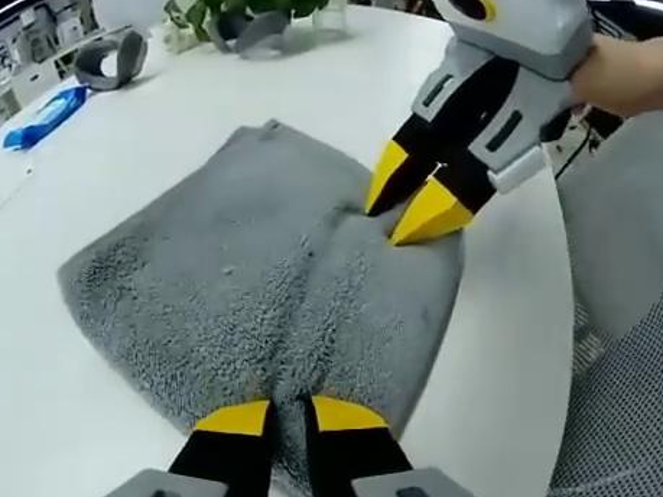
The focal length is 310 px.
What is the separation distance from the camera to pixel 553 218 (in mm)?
232

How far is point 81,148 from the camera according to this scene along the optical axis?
26.9cm

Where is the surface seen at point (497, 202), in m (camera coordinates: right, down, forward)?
(0.143, -0.040, 0.234)

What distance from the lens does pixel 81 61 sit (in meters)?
0.361

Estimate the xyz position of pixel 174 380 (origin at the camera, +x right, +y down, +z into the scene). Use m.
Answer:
(-0.064, 0.054, 0.105)

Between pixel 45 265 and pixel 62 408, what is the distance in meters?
0.123

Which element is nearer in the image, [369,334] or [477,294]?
[369,334]

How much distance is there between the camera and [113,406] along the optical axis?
0.112m

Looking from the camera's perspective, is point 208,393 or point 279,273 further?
point 279,273

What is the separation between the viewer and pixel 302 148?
0.735 ft

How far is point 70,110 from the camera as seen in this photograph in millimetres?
347

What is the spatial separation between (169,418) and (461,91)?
0.222 metres

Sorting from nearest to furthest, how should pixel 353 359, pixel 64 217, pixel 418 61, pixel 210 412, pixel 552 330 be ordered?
1. pixel 210 412
2. pixel 353 359
3. pixel 552 330
4. pixel 64 217
5. pixel 418 61

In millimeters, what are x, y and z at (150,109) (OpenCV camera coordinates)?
(-234, -189, 324)

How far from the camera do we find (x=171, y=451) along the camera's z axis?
0.104 m

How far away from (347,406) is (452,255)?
123 millimetres

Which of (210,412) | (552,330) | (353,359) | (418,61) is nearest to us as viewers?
(210,412)

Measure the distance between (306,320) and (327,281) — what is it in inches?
0.90

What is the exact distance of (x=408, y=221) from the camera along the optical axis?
0.161m

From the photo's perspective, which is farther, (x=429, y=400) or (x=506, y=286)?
(x=506, y=286)

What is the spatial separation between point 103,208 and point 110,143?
0.424 ft

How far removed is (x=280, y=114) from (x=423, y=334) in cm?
26.0

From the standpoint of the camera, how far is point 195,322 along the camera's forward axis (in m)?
0.121
